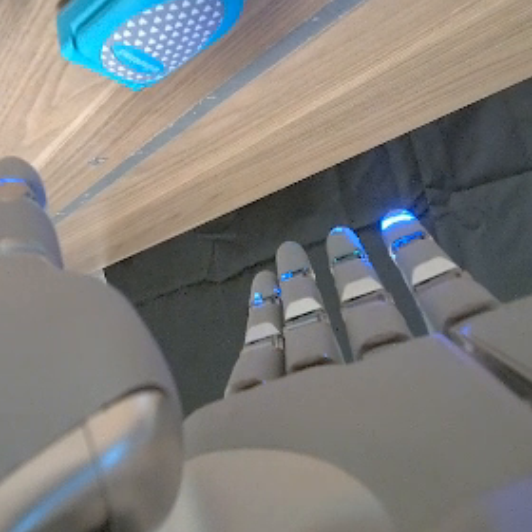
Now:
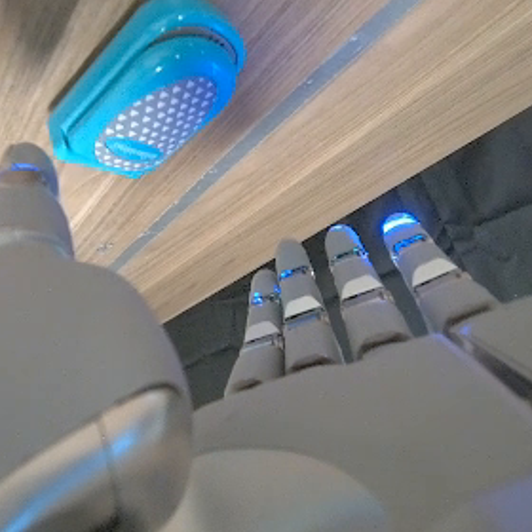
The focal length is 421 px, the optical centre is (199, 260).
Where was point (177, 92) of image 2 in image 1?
[186, 6]
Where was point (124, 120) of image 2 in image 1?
[132, 27]
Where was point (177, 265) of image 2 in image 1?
[165, 190]
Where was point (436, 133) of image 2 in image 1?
[429, 94]
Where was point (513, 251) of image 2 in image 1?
[482, 221]
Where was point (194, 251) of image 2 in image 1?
[183, 179]
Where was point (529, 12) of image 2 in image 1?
out of view
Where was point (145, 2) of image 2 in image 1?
out of view
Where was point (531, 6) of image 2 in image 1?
out of view
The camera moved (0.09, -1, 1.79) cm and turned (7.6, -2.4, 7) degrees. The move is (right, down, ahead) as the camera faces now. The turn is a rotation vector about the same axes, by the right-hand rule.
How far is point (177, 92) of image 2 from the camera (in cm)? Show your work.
In image 1: (186, 6)
Lens distortion: small, but non-square pixels can throw off triangulation
Estimated depth ≈ 16.3 cm
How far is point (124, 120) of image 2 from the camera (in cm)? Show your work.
In image 1: (132, 27)
Lens distortion: small, but non-square pixels can throw off triangulation
Estimated depth ≈ 17.0 cm
